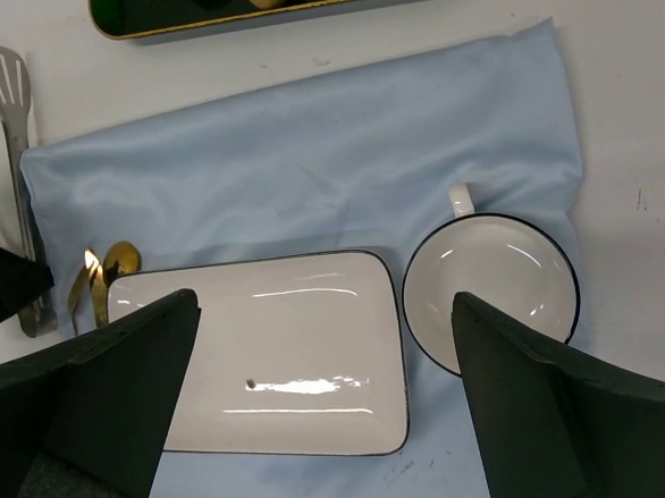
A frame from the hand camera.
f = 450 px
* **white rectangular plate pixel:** (x=274, y=361)
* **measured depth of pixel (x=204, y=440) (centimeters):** 37.8
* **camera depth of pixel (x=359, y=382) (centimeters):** 33.7
